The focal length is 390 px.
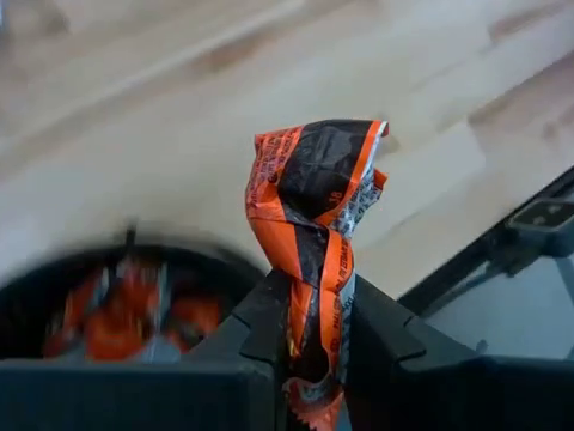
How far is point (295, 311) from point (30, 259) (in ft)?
0.697

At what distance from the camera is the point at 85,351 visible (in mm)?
182

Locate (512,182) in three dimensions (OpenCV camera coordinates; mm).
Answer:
(201, -29, 349)

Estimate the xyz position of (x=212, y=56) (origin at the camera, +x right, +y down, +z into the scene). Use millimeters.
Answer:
(-50, -106, 259)

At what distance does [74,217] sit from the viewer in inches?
9.18

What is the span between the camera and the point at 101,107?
0.777ft

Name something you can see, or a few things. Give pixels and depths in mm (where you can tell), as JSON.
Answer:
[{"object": "orange-and-black candy bar", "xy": [315, 226], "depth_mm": 86}, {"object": "black bowl", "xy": [48, 322]}]

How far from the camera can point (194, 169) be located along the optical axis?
0.257m

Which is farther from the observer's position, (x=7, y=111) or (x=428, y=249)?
(x=428, y=249)

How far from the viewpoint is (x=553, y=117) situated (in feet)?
1.193

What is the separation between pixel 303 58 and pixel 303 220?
225 millimetres

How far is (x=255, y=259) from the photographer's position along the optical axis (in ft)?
0.893

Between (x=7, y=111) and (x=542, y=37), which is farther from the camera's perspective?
(x=542, y=37)

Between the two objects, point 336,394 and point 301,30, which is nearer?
point 336,394

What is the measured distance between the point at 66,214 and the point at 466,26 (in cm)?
34.1

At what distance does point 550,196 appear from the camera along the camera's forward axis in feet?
1.163

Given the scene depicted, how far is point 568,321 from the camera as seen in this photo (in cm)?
36.7

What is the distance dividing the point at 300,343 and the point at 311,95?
0.234 meters
